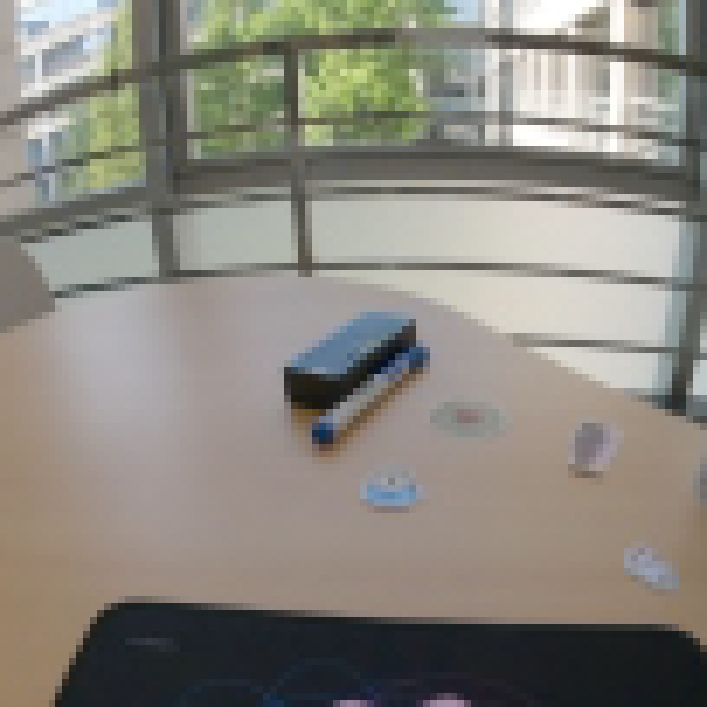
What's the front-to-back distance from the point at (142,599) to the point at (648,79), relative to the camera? About 1.1 m.
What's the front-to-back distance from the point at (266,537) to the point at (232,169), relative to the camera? About 1.4 m.
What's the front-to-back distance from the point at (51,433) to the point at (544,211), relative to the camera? About 1.1 m.
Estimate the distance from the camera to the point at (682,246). About 1.5 m.
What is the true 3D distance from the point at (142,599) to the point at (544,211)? About 1.5 m.
